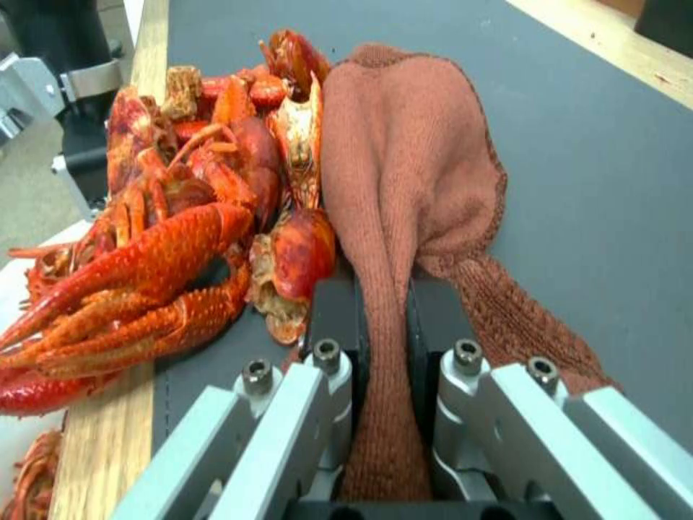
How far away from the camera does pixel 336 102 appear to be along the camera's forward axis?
5.71 inches

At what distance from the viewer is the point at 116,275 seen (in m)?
0.11

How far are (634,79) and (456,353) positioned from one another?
0.34 m

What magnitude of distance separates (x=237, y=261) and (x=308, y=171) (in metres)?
0.04

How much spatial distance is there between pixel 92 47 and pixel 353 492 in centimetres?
26.1

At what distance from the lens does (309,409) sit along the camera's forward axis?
0.07 m

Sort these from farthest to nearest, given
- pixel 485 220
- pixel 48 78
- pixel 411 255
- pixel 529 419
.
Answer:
pixel 48 78, pixel 485 220, pixel 411 255, pixel 529 419

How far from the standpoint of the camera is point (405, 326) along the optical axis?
103 millimetres

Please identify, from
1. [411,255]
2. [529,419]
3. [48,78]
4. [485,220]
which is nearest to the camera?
[529,419]

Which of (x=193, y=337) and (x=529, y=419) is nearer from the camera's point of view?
(x=529, y=419)

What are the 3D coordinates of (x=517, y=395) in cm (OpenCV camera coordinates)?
(3.2, 1.9, 6.6)

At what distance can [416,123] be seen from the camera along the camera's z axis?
136mm

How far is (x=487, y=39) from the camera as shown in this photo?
1.073 feet

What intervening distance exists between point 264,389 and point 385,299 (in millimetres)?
39

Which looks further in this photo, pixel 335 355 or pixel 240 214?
pixel 240 214

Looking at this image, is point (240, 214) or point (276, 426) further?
point (240, 214)

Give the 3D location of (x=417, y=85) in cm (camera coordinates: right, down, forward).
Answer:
(2.9, -5.6, 14.7)

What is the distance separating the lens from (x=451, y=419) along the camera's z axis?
0.266 ft

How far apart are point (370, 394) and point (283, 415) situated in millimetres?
33

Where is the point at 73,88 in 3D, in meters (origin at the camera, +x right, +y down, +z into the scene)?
(-0.173, -0.084, 0.220)

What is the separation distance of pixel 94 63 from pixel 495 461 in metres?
0.28

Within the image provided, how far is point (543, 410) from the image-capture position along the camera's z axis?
2.50 inches

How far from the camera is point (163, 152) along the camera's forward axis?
0.15 metres
